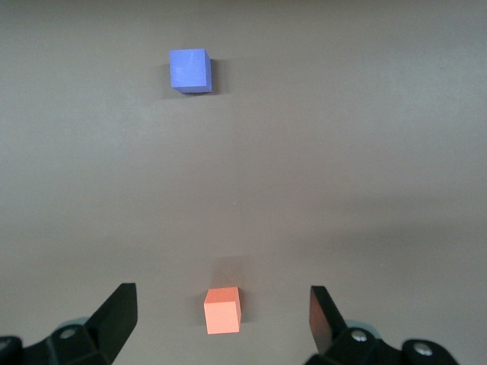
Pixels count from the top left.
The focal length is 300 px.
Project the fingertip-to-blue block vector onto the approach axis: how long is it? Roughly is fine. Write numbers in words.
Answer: three hundred fifty-three millimetres
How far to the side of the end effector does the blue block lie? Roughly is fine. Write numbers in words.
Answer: seventy-seven millimetres left
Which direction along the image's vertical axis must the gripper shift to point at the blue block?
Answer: up
